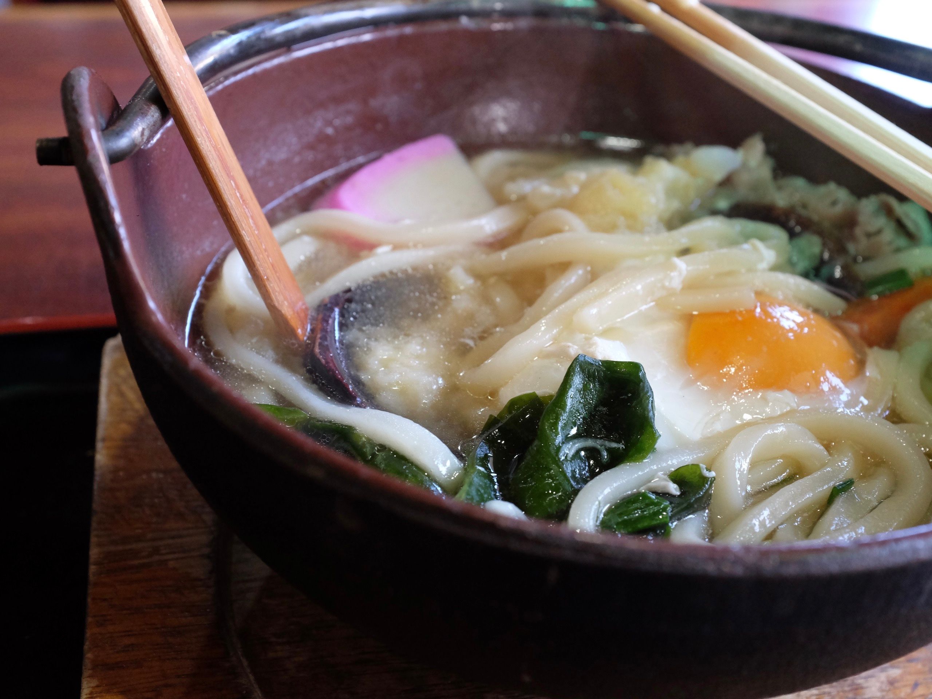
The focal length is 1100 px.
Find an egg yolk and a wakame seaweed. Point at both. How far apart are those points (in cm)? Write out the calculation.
Egg yolk: pixel (770, 348), depth ≈ 25.1 cm
Wakame seaweed: pixel (353, 445), depth ≈ 21.3 cm
Difference in the image plane ≈ 9.3 cm
Depth difference = 25.1 - 21.3 = 3.8 cm
Distance = √(difference in the image plane² + depth difference²) = √(9.3² + 3.8²) = 10.0 cm
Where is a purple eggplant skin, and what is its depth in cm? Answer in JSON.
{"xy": [332, 352], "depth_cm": 24.7}
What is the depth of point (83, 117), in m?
0.190
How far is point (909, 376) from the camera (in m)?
0.250
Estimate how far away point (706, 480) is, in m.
0.218
